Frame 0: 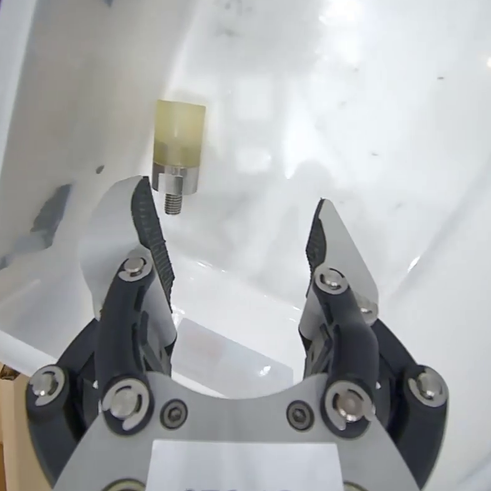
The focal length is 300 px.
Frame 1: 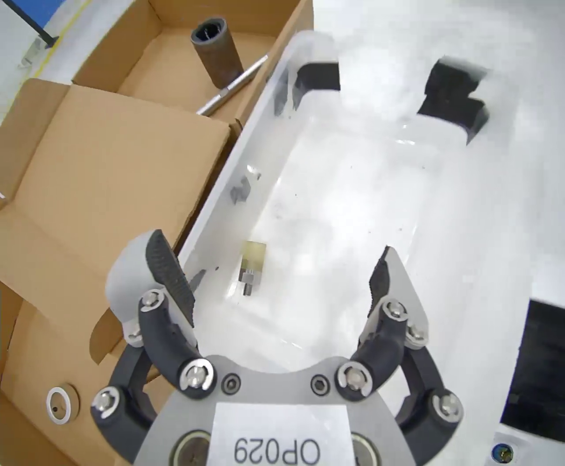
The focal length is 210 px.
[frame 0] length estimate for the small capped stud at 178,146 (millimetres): 58
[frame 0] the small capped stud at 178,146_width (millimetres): 24
